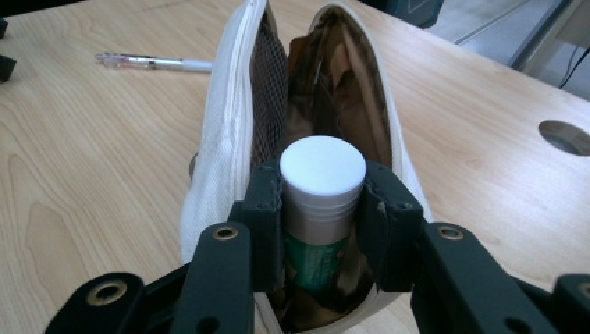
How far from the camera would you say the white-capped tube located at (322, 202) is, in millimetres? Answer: Roughly 83 mm.
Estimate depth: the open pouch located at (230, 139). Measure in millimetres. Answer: 105 mm.
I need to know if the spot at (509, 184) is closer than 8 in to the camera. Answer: No
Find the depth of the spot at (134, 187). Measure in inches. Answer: The depth is 8.7 in.
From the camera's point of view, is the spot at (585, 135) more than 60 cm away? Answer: No
